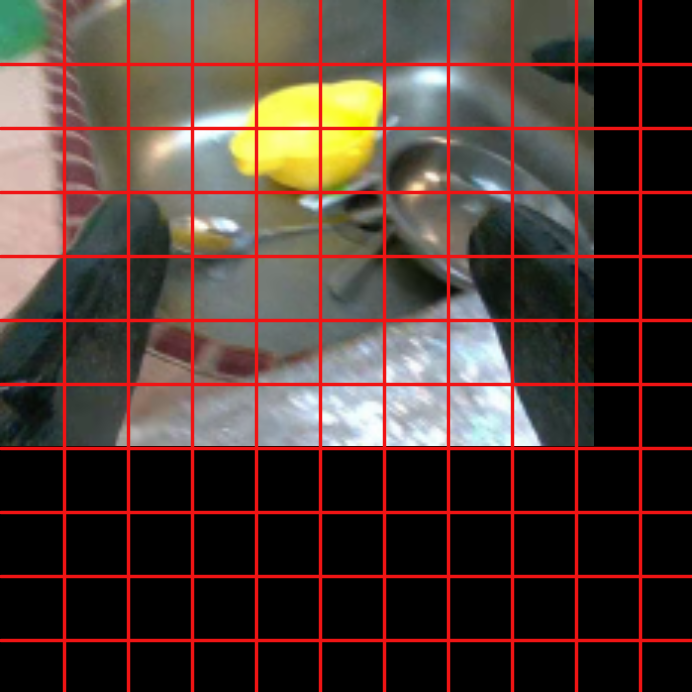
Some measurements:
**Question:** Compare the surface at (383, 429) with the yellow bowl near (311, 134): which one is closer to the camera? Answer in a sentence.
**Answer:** Between the surface at (383, 429) and the yellow bowl near (311, 134), the one that comes first in depth is the surface at (383, 429).

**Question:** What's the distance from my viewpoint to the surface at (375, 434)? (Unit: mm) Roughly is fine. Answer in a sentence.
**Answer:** The distance from the camera to the surface at (375, 434) is 112 millimeters.

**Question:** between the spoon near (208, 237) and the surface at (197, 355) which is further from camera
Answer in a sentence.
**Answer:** From the camera's viewpoint, the farther of the spoon near (208, 237) and the surface at (197, 355) is the spoon near (208, 237).

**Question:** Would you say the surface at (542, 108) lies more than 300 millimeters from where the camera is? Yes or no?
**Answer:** yes

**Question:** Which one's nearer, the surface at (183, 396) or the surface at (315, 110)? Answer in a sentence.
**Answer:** Comparing the surface at (183, 396) and the surface at (315, 110), the smaller distance from the camera belongs to the surface at (183, 396).

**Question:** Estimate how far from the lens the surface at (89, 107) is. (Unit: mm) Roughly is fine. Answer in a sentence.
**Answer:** The image puts the surface at (89, 107) at a depth of 262 millimeters.

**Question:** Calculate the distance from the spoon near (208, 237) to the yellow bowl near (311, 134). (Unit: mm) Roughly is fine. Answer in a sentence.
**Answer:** As the crow flies, the spoon near (208, 237) to the yellow bowl near (311, 134) is 117 millimeters.

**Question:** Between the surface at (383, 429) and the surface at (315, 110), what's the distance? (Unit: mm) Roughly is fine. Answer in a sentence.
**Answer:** The segment joining the surface at (383, 429) and the surface at (315, 110) has a length of 321 millimeters.

